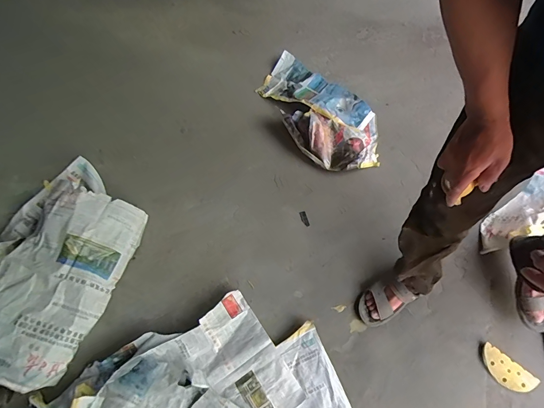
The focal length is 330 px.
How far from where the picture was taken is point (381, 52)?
4.876 feet

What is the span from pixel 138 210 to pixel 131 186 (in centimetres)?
22.0

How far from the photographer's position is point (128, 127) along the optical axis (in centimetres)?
161.2

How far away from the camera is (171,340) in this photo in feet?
2.871

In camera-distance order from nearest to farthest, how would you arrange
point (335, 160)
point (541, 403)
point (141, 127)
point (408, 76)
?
point (541, 403) < point (335, 160) < point (408, 76) < point (141, 127)

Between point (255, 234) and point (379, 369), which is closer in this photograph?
point (379, 369)

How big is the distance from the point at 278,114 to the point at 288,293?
70.6cm

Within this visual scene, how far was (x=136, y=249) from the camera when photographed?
106.6 cm

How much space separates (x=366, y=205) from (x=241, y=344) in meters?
0.588

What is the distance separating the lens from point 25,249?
93.7cm

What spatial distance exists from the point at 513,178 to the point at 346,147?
2.204ft

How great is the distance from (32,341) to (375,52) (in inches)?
64.03

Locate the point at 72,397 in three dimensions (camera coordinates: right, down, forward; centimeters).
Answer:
(-48.2, 47.1, 82.5)

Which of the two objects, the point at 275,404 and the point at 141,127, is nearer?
the point at 275,404

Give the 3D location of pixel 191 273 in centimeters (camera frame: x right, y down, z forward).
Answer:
(-24.9, 21.7, 103.5)

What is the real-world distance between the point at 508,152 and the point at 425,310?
2.017 ft

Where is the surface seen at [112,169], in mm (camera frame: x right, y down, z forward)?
(-566, -125, 1203)

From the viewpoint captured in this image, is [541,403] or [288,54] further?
[288,54]

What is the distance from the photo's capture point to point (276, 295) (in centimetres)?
97.8

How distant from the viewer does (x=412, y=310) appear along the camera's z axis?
92.2cm

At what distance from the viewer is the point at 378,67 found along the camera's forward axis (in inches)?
56.31

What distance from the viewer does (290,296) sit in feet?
3.209

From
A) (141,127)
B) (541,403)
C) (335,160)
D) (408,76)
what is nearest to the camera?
(541,403)
